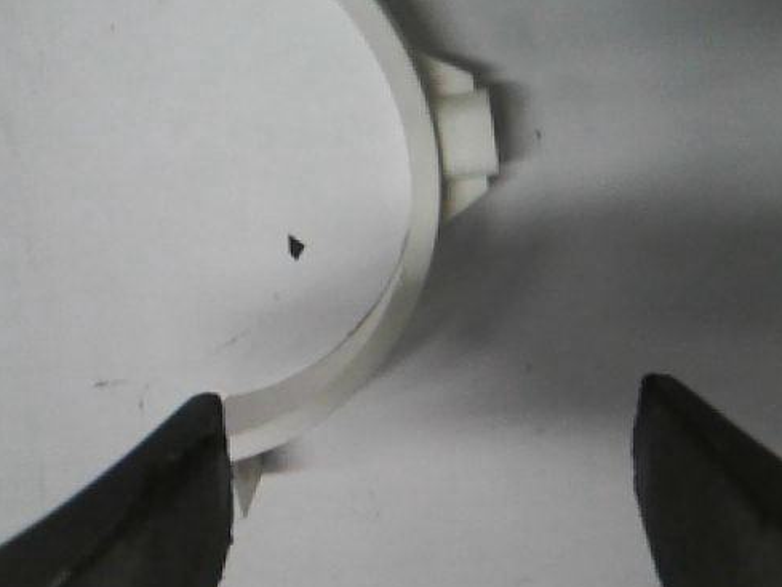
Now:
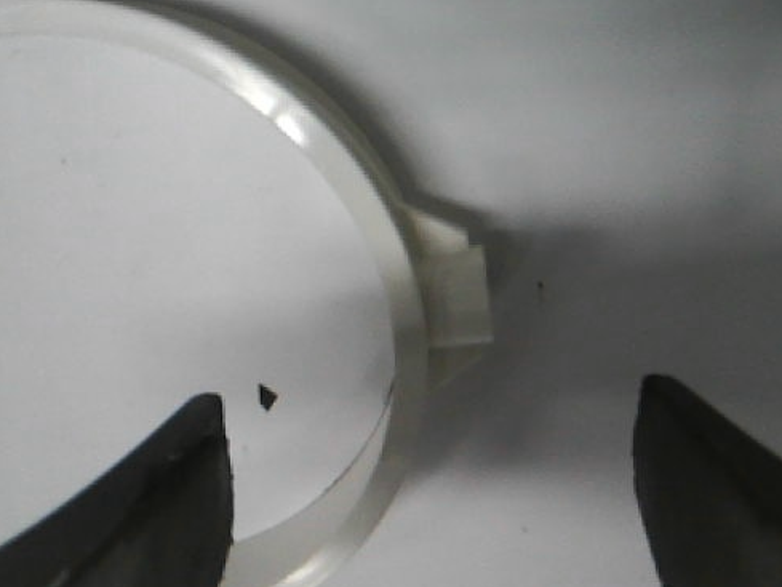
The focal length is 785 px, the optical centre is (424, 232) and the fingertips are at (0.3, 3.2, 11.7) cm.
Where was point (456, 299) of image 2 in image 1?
[465, 132]
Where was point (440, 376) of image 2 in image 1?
[448, 209]
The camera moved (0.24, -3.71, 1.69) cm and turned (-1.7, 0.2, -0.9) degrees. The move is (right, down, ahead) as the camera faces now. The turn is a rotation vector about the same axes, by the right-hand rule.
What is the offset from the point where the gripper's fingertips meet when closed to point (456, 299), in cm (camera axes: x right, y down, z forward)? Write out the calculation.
In image 1: (465, 132)
Lens distortion: small
Corrected for the turn = (465, 132) rotated by (1.7, -0.2, 0.9) degrees = (464, 109)
Shift in y = 109 − 299 = -190 px
Pixels from centre = 109 − 232 = -123 px
Depth = (focal length × move down − pixels from centre × move ahead) ÷ shift = (785 × (-3.71) − (-123) × 1.69) ÷ (-190) = (-2912.35 − (-207.87)) ÷ (-190) = -2704.48 ÷ (-190) = 14.2 cm
Right of the camera = (x − centre x) × depth ÷ focal length = (456 − 424) × 14.2 ÷ 785 = 0.6 cm
Down from the camera = (y − centre y) × depth ÷ focal length = (299 − 232) × 14.2 ÷ 785 = 1.2 cm
From the fingertips = (right, down, depth) − fingertips = (0.6, 1.2, 14.2) − (0.3, 3.2, 11.7) = (0.3, -2.0, 2.5) cm
Is that point where the fingertips would close? no
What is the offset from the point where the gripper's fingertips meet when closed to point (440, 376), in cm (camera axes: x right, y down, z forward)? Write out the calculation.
In image 1: (448, 209)
Lens distortion: small
Corrected for the turn = (448, 209) rotated by (1.7, -0.2, 0.9) degrees = (446, 186)
Shift in y = 186 − 376 = -190 px
Pixels from centre = 186 − 232 = -46 px
Depth = (focal length × move down − pixels from centre × move ahead) ÷ shift = (785 × (-3.71) − (-46) × 1.69) ÷ (-190) = (-2912.35 − (-77.74)) ÷ (-190) = -2834.61 ÷ (-190) = 14.9 cm
Right of the camera = (x − centre x) × depth ÷ focal length = (440 − 424) × 14.9 ÷ 785 = 0.3 cm
Down from the camera = (y − centre y) × depth ÷ focal length = (376 − 232) × 14.9 ÷ 785 = 2.7 cm
From the fingertips = (right, down, depth) − fingertips = (0.3, 2.7, 14.9) − (0.3, 3.2, 11.7) = (0.0, -0.5, 3.2) cm
Is that point where the fingertips would close? no
